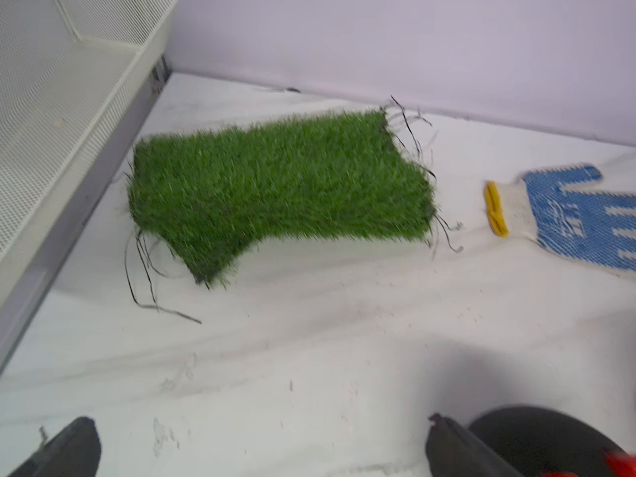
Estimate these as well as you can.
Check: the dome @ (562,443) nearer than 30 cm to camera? Yes
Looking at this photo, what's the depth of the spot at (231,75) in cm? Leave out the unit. 55.2
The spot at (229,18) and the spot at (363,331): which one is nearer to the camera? spot at (363,331)
